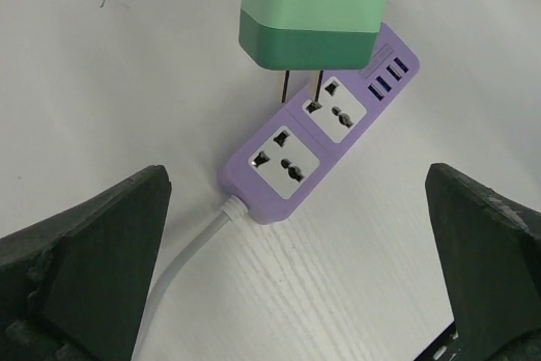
**Would the gripper still be short of the purple power strip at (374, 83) after advancing 6 centimeters in the direction it points? Return a boolean.**
True

**L/R offset to the purple power strip from the tips? Reply in plain English.**
Taken left-right from the claw, the purple power strip is located 5.1 centimeters right.

**In gripper-forward terms, how far away is the green plug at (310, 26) from the tips? Reply in plain English.**
Only counting the approach direction, the green plug is forward of the fingertip plane by 2.3 centimeters.

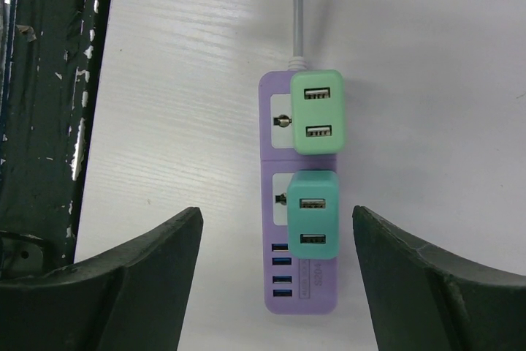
**L/R offset to the teal plug at (313, 186) from the tips? Reply in plain English.**
Taken left-right from the claw, the teal plug at (313, 186) is located 1.8 centimeters right.

**In gripper-forward terms, how far away is the teal plug at (313, 186) from the tips? Reply in plain English.**
Only counting the approach direction, the teal plug at (313, 186) is forward of the fingertip plane by 1.1 centimeters.

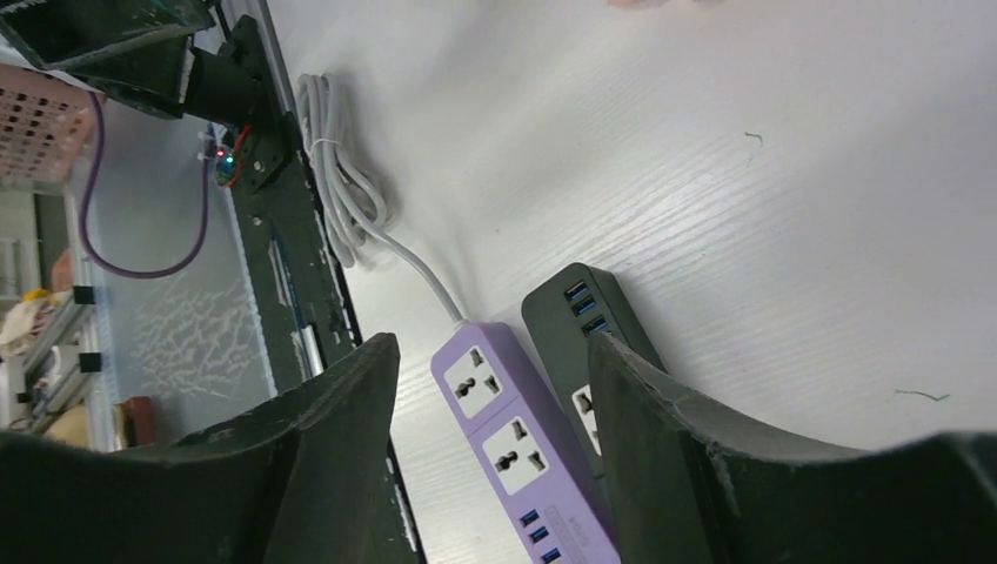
**L/R offset to the black plastic power strip at (576, 306) from the tips? Reply in plain English.**
Taken left-right from the claw, the black plastic power strip at (576, 306) is located 4.4 centimeters right.

**In gripper-forward terms, how far away is the small purple power strip at (500, 398) from the tips? Reply in plain English.**
Only counting the approach direction, the small purple power strip at (500, 398) is forward of the fingertip plane by 5.2 centimeters.

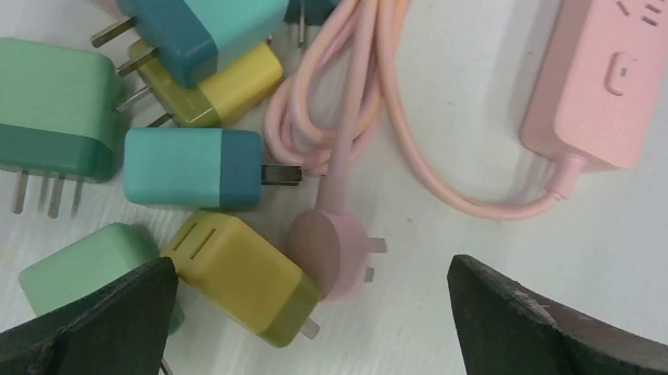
**L/R offset to the yellow plug at (228, 261) from the tips? Reply in plain English.**
Taken left-right from the claw, the yellow plug at (228, 261) is located 2.7 centimeters left.

